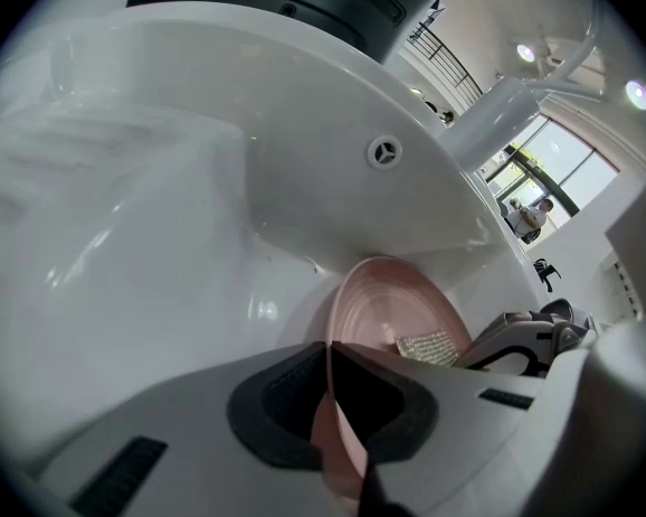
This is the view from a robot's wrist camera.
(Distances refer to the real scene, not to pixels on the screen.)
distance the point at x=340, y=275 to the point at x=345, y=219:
0.061 meters.
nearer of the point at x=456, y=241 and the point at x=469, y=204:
The point at x=469, y=204.
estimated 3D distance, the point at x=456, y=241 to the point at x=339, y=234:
0.163 meters.
